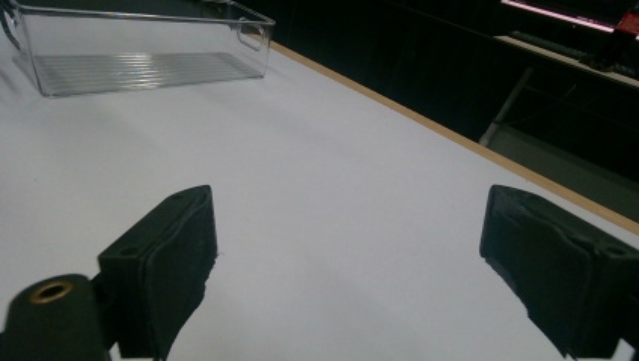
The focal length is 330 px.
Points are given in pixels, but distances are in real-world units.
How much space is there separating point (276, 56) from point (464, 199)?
0.390 metres

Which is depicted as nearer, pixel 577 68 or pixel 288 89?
pixel 288 89

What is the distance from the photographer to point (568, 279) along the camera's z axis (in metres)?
0.070

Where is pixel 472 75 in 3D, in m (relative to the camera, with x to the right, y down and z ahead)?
(0.835, -0.569, 1.775)

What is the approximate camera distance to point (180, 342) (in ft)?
0.498

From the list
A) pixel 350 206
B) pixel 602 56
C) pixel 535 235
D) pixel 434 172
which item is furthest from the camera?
pixel 602 56

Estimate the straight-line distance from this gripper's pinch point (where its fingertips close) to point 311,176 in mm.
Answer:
177

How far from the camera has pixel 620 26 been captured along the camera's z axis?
0.986m

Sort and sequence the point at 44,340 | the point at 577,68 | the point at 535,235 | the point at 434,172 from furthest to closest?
the point at 577,68
the point at 434,172
the point at 535,235
the point at 44,340

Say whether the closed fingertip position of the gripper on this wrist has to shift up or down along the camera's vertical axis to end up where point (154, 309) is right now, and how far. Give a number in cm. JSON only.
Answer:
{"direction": "down", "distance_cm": 1.8}

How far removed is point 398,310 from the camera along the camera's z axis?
0.195 metres

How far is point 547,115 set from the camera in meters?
1.615

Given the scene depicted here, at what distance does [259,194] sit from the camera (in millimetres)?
251

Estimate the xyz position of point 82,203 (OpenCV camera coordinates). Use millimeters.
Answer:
(-148, 15, 203)

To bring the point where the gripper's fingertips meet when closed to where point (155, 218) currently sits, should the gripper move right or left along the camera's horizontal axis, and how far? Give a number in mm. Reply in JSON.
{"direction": "left", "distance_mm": 45}

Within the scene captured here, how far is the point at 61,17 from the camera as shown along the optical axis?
263 mm

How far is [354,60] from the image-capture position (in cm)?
159.5

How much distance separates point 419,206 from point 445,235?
1.38 inches

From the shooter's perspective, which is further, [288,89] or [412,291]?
[288,89]

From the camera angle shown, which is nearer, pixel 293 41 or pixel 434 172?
pixel 434 172

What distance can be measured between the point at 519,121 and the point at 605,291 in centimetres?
188.2

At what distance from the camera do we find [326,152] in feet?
1.074

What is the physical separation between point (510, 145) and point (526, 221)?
69.62 inches

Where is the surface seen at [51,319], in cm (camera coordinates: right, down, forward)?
(-4.1, 2.1, 5.0)

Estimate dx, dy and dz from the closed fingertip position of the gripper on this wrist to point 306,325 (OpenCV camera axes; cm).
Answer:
(-1.5, 7.1, 6.1)

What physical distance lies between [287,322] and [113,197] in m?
0.140

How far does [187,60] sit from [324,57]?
1.397 metres
